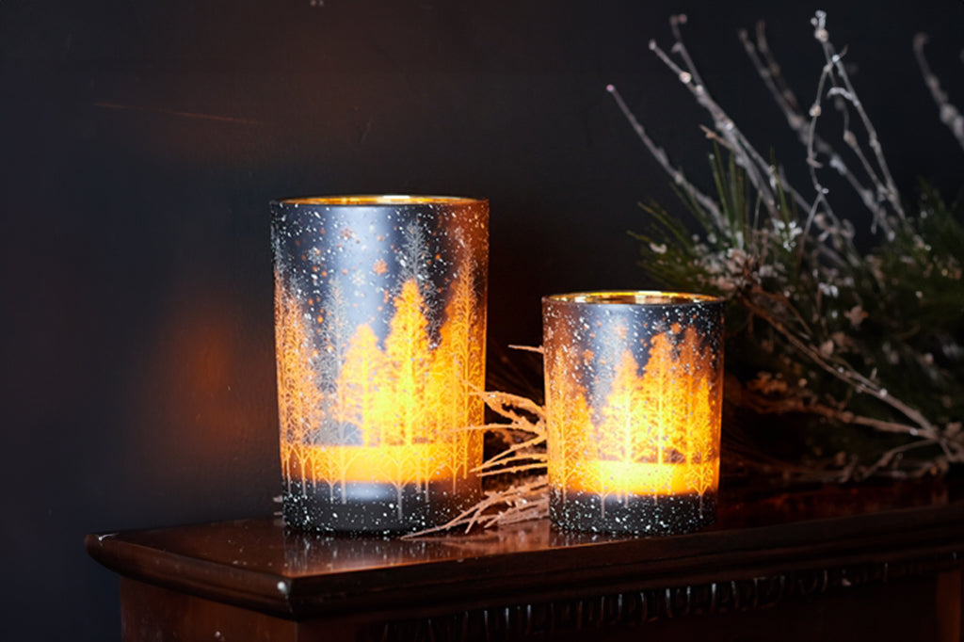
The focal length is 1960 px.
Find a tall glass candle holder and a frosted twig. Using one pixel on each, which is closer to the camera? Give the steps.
Tall glass candle holder: pixel (378, 358), depth ≈ 99.8 cm
Frosted twig: pixel (865, 120), depth ≈ 126.3 cm
Comparison: 99.8 < 126.3
Answer: tall glass candle holder
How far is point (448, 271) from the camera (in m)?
1.01
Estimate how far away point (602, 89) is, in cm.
118.6
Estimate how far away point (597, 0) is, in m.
1.18
